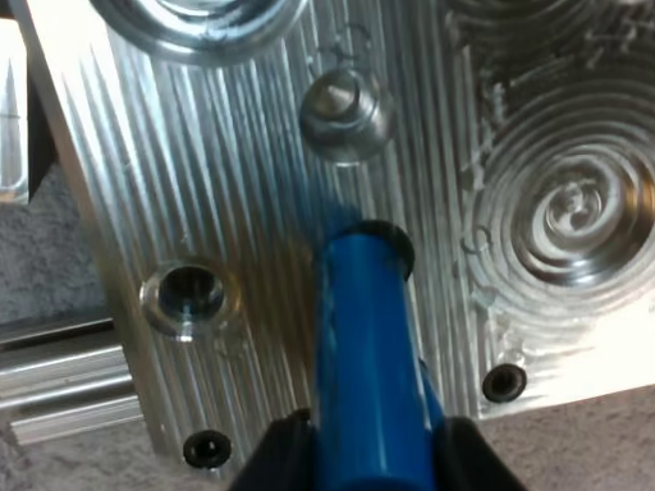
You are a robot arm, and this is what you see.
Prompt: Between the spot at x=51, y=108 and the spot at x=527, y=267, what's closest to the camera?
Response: The spot at x=51, y=108.

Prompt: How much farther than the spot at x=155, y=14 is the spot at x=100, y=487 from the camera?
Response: Around 102 mm.

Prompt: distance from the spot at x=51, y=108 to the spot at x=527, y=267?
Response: Around 98 mm.

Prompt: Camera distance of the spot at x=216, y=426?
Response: Around 166 mm.

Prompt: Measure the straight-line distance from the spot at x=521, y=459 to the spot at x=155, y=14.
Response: Around 189 mm.

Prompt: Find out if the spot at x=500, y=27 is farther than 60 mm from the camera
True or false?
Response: True.

